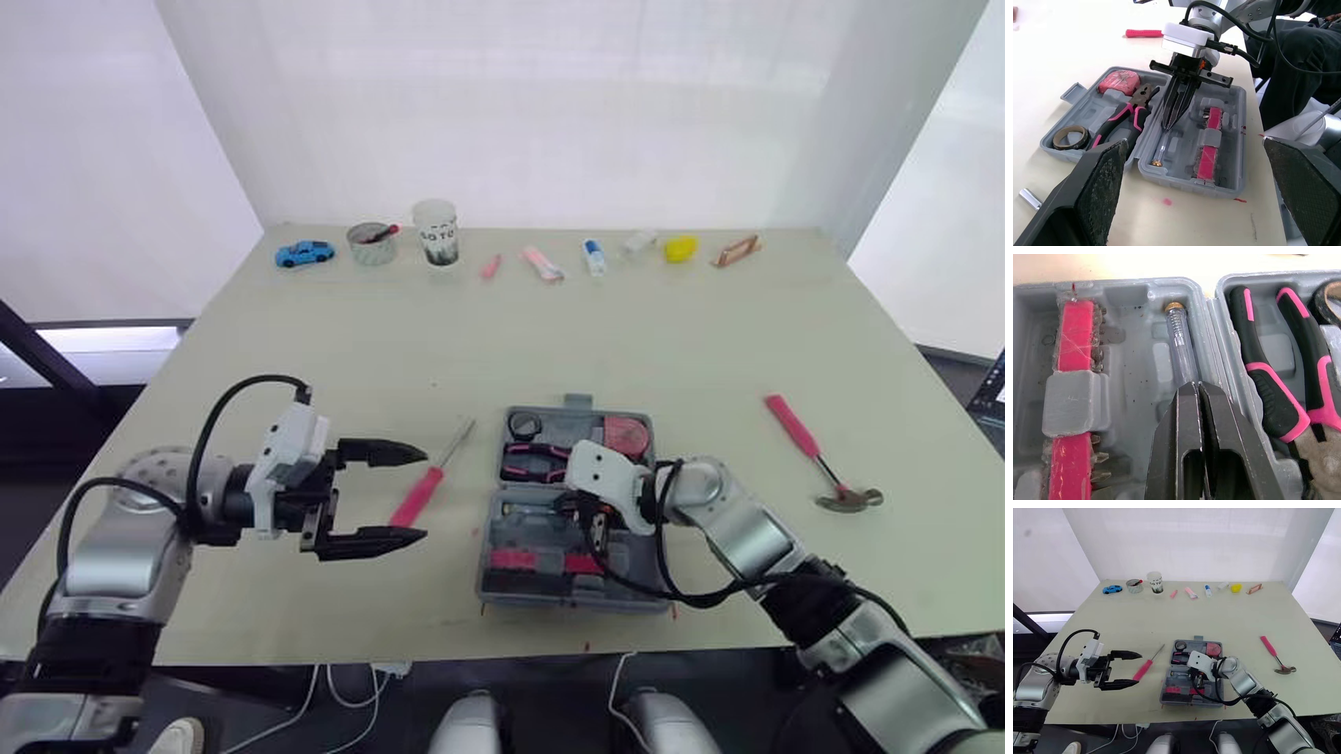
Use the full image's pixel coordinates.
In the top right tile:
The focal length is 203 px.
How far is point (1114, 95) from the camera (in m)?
0.302
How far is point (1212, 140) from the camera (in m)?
0.246
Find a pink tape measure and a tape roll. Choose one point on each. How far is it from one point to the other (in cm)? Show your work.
Pink tape measure: at (1118, 82), depth ≈ 32.0 cm
Tape roll: at (1066, 137), depth ≈ 25.0 cm
Gap in the image plane ≈ 9.4 cm
Depth gap = 32.0 − 25.0 = 7.0 cm
Total distance = √(gap in the image plane² + depth gap²) = √(9.4² + 7.0²) = 11.7 cm
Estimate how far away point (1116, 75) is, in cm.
33.4
